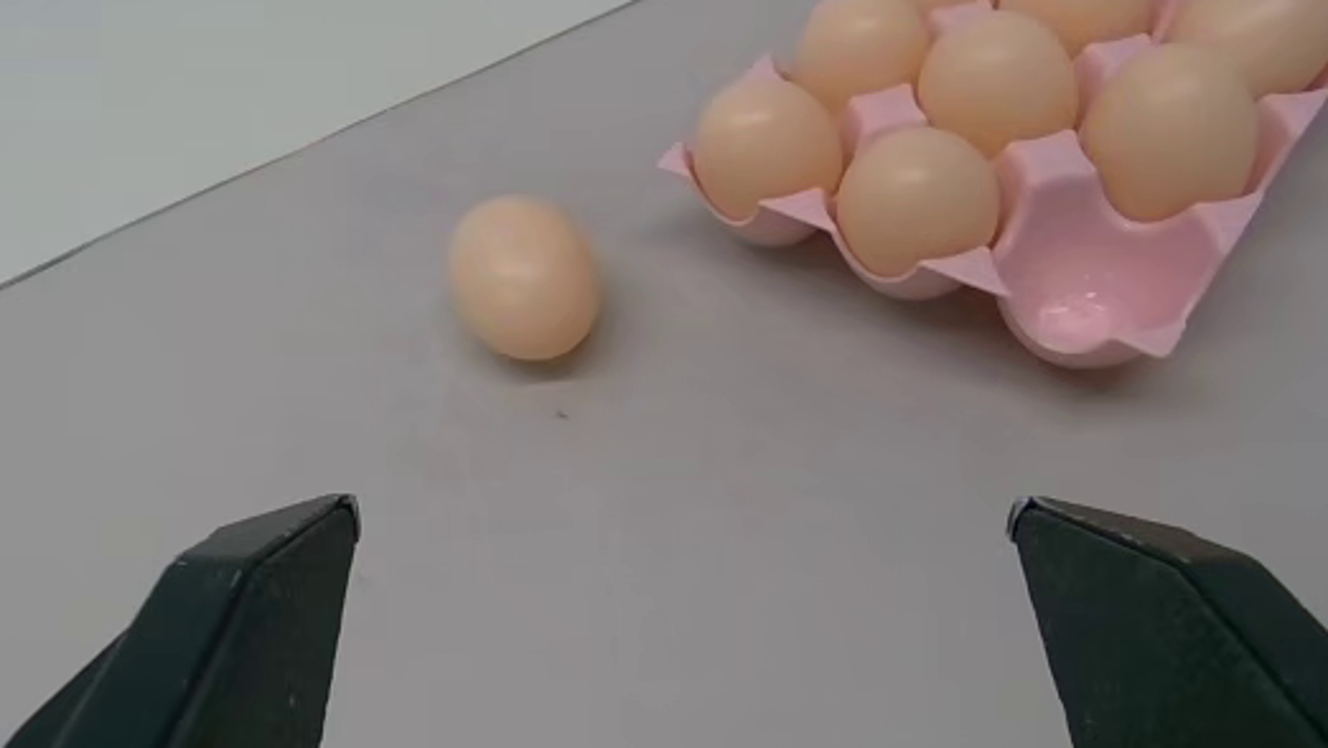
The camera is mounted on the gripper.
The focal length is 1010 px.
Measured across, the loose egg seen at 525,276 comes to 0.039 m.
Looking through the camera, the loose egg seen at 525,276 is about 0.249 m away.
